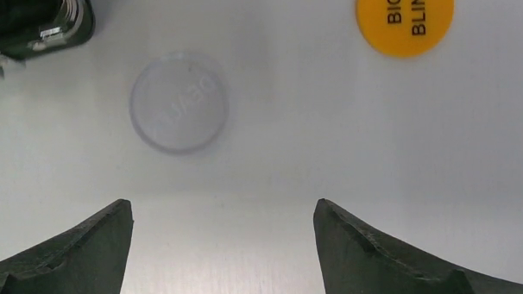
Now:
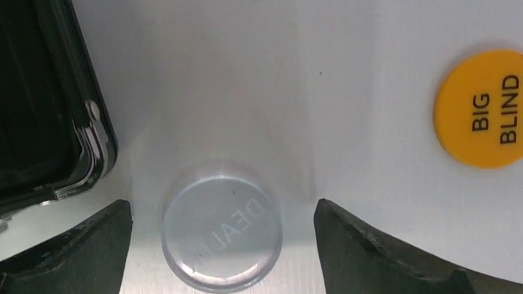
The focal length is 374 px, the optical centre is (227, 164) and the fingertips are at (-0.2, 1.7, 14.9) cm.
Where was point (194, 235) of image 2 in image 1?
[156, 107]
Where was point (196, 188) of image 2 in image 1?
[158, 65]
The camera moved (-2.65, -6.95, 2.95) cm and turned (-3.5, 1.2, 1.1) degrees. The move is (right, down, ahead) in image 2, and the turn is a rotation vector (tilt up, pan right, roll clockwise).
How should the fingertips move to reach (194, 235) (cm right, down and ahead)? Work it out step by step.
Match in image 1: (156, 107)
Lens distortion: small
With the camera's turn undone = (156, 107) rotated by (3.5, -1.2, -1.1) degrees = (146, 85)
Disparity in y = 85 − 235 = -150 px
Pixels from centre = 85 − 164 = -79 px
Depth = (focal length × move down − pixels from centre × move ahead) / disparity = (374 × (-6.95) − (-79) × 2.95) / (-150) = (-2599.3 − (-233.05)) / (-150) = -2366.25 / (-150) = 15.8 cm
Right of the camera = (x − centre x) × depth / focal length = (194 − 227) × 15.8 / 374 = -1.4 cm
Down from the camera = (y − centre y) × depth / focal length = (235 − 164) × 15.8 / 374 = 3.0 cm
From the fingertips = (right, down, depth) − fingertips = (-1.4, 3.0, 15.8) − (-0.2, 1.7, 14.9) = (-1.2, 1.3, 0.9) cm
Is that point where the fingertips would close? maybe
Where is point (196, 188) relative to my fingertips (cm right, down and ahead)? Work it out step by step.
Match in image 1: (158, 65)
Lens distortion: small
With the camera's turn undone = (158, 65) rotated by (3.5, -1.2, -1.1) degrees = (146, 41)
Disparity in y = 41 − 188 = -147 px
Pixels from centre = 41 − 164 = -123 px
Depth = (focal length × move down − pixels from centre × move ahead) / disparity = (374 × (-6.95) − (-123) × 2.95) / (-147) = (-2599.3 − (-362.85)) / (-147) = -2236.45 / (-147) = 15.2 cm
Right of the camera = (x − centre x) × depth / focal length = (196 − 227) × 15.2 / 374 = -1.3 cm
Down from the camera = (y − centre y) × depth / focal length = (188 − 164) × 15.2 / 374 = 1.0 cm
From the fingertips = (right, down, depth) − fingertips = (-1.3, 1.0, 15.2) − (-0.2, 1.7, 14.9) = (-1.1, -0.7, 0.3) cm
Is that point where the fingertips would close? maybe
